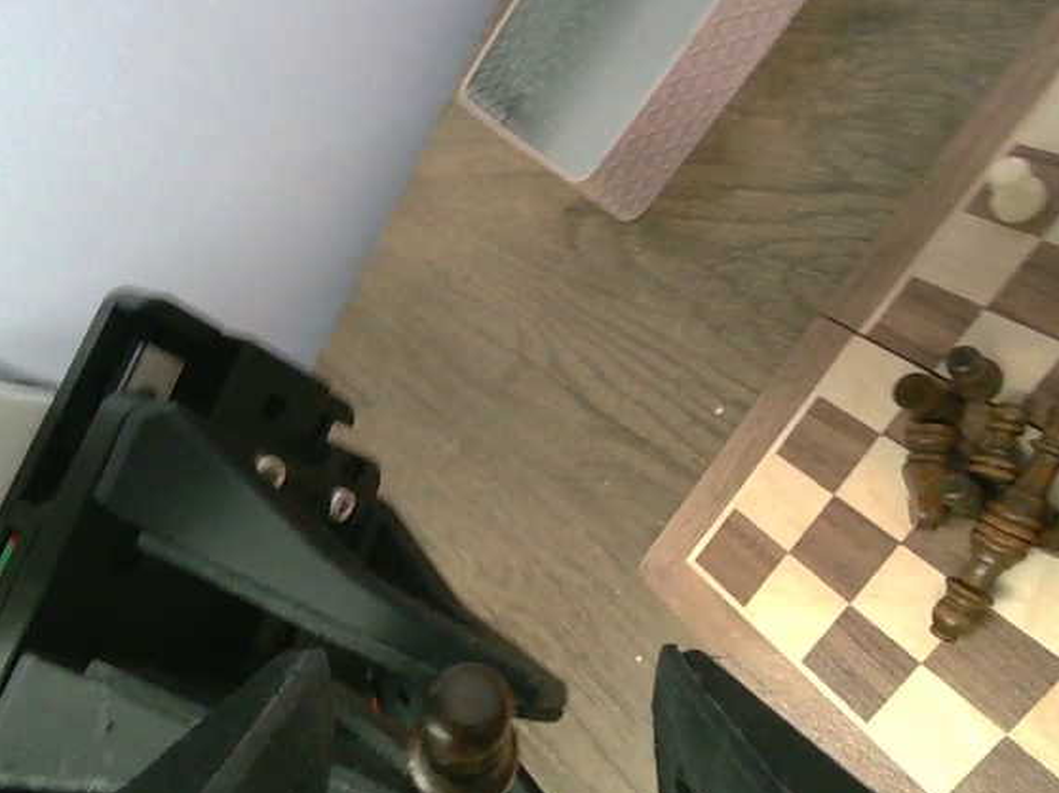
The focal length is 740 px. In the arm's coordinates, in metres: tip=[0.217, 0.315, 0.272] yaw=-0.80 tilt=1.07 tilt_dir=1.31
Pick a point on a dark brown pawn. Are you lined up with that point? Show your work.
Dark brown pawn: pixel (997, 463)
Where the gripper would land if it went straight down: (491, 691)
Error right in the image ~ 0.032 m
Error up in the image ~ 0.082 m
Image right, in the arm's axes = (cos(yaw), sin(yaw)) = (cos(-0.80), sin(-0.80)) = (0.697, -0.717)
Image up, in the arm's axes = (-sin(yaw), cos(yaw)) = (0.717, 0.697)
Move = error right * image right + error up * image up = 0.032 * (0.697, -0.717) + 0.082 * (0.717, 0.697) = (0.081, 0.034) m
Goal = tip + move = (0.217, 0.315) + (0.081, 0.034) = (0.298, 0.349) m
Distance to move = sqrt(0.081**2 + 0.034**2) = 0.088 m
Lined up (within 0.02 m)? 0.088 >= 0.02, so no
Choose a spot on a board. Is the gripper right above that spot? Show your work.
Board: pixel (807, 546)
Where the gripper would land if it went straight down: (491, 691)
Error right in the image ~ -0.041 m, ignoring height (the point only appears right of the landing spot because of the viewpoint)
Error up in the image ~ 0.069 m
Image right, in the arm's axes = (cos(yaw), sin(yaw)) = (cos(-0.80), sin(-0.80)) = (0.697, -0.717)
Image up, in the arm's axes = (-sin(yaw), cos(yaw)) = (0.717, 0.697)
Move = error right * image right + error up * image up = -0.041 * (0.697, -0.717) + 0.069 * (0.717, 0.697) = (0.021, 0.077) m
Goal = tip + move = (0.217, 0.315) + (0.021, 0.077) = (0.238, 0.392) m
Distance to move = sqrt(0.021**2 + 0.077**2) = 0.080 m
Lined up (within 0.02 m)? 0.080 >= 0.02, so no
